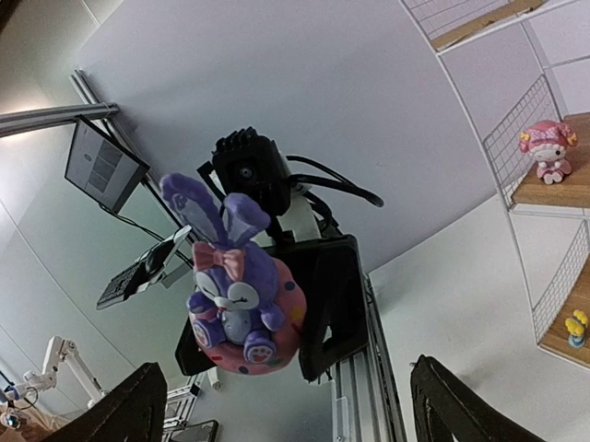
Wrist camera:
Vertical direction in the photo, the toy to the purple bunny: down.
To line up with the gripper, the pink bow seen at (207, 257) must be moved to the right in this image.
the depth move for the toy to reach the purple bunny, relative to the camera, is closer
Distance to the camera of the toy, compared with the pink bow: farther.
